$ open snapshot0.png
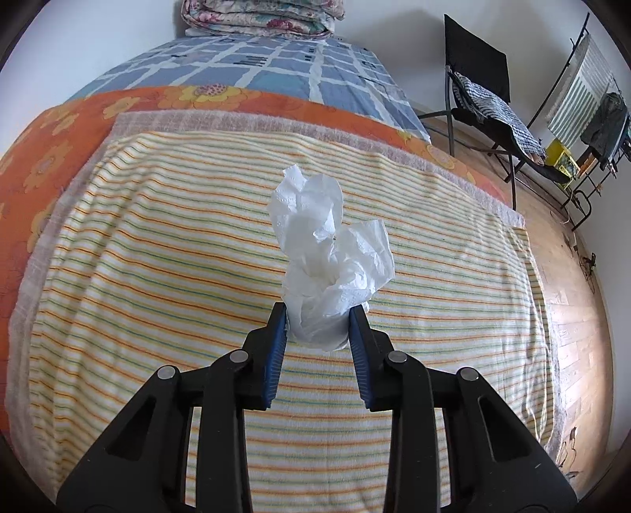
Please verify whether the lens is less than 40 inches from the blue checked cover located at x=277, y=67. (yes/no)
yes
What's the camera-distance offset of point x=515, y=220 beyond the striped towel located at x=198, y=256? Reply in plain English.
From the camera, point x=515, y=220 is more distant than the striped towel located at x=198, y=256 by 6.3 inches.
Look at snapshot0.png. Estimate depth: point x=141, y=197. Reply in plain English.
The photo places point x=141, y=197 at a depth of 6.0 inches.
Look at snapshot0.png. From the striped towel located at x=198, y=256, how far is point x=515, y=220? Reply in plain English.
The estimated distance from point x=515, y=220 to the striped towel located at x=198, y=256 is 17.6 inches.
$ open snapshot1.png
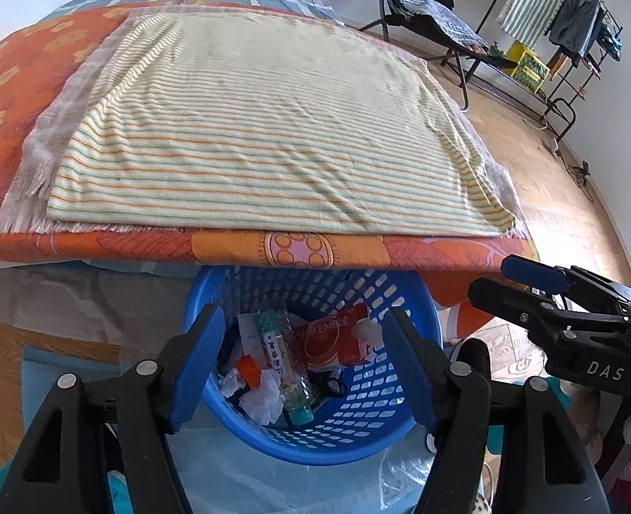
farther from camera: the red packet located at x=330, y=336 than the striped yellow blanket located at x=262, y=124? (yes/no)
yes
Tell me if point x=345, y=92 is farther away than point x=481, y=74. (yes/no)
no
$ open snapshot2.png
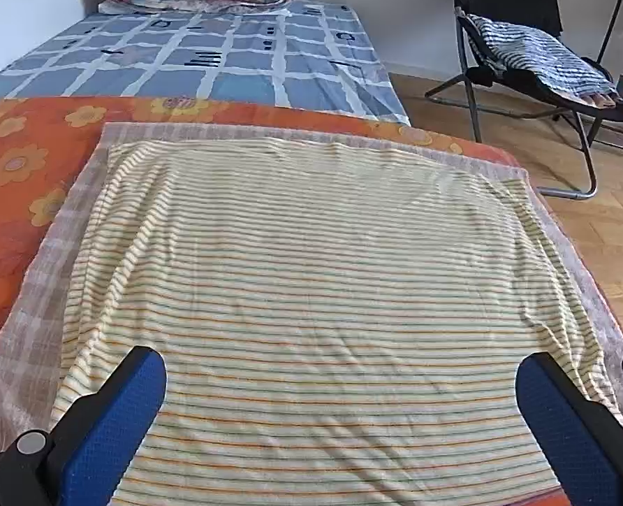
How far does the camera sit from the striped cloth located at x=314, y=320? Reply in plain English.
The camera is separated from the striped cloth located at x=314, y=320 by 14.6 inches.
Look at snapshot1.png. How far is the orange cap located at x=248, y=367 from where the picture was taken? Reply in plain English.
In camera coordinates, the orange cap located at x=248, y=367 has a depth of 14.3 inches.
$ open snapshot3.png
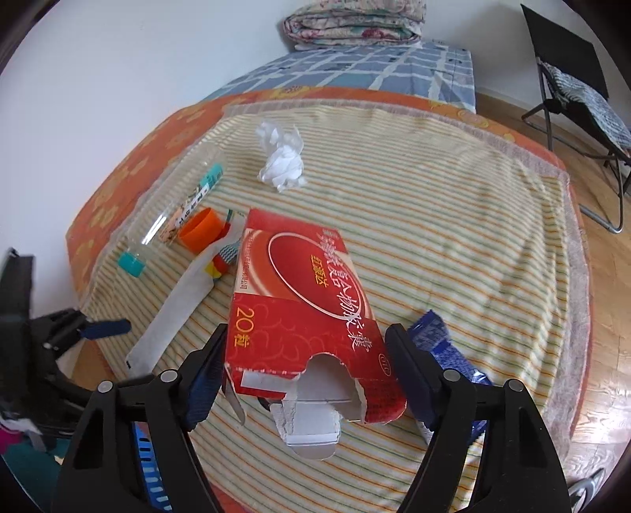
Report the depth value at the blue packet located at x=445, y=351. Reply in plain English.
From the lens, the blue packet located at x=445, y=351 is about 5.1 inches away.
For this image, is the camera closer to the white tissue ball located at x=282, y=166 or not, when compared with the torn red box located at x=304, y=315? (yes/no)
no
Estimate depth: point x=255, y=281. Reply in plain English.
The photo places point x=255, y=281 at a depth of 4.3 inches.
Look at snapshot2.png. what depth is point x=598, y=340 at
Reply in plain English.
Along the camera's viewing axis, point x=598, y=340 is 15.8 inches out.
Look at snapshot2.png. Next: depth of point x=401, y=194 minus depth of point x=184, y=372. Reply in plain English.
Subtracting the depth of point x=184, y=372 from that of point x=401, y=194 gives 8.5 inches.
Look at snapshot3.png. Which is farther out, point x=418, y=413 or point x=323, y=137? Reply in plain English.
Of the two, point x=418, y=413 and point x=323, y=137, the farther is point x=323, y=137.
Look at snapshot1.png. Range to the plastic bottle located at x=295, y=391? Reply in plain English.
As far as I can tell, the plastic bottle located at x=295, y=391 is 14.5 inches from the camera.
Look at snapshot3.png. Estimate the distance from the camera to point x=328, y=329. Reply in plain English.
Point x=328, y=329 sits 4.1 inches from the camera.
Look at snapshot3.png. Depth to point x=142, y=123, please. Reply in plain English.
The camera is separated from point x=142, y=123 by 24.5 inches.
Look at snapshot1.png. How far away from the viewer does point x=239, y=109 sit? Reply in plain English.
The z-distance from the camera to point x=239, y=109 is 10.3 inches.
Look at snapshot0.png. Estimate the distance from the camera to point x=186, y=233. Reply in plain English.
Point x=186, y=233 sits 6.0 inches from the camera.
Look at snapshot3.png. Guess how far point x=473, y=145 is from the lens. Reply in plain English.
Looking through the camera, point x=473, y=145 is about 9.3 inches away.
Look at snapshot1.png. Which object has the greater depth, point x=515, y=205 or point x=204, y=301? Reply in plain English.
Depth comparison of point x=515, y=205 and point x=204, y=301: the farther is point x=515, y=205.
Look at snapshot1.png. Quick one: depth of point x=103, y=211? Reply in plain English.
Point x=103, y=211 appears at a camera distance of 6.8 inches.
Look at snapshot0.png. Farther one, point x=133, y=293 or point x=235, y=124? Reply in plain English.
Comparing point x=133, y=293 with point x=235, y=124, the object at greater depth is point x=235, y=124.
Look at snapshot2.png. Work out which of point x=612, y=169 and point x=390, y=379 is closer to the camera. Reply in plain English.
Between point x=612, y=169 and point x=390, y=379, the one closer to the camera is point x=390, y=379.
